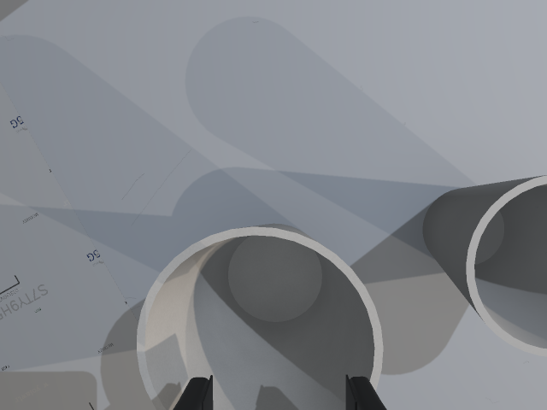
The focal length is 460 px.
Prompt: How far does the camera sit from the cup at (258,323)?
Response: about 270 millimeters

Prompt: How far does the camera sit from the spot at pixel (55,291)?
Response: about 285 millimeters

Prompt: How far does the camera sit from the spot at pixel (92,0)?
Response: about 268 millimeters

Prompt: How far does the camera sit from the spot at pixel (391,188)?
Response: about 268 millimeters

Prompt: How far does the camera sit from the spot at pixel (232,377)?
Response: about 211 millimeters

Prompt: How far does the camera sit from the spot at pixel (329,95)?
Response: about 265 millimeters

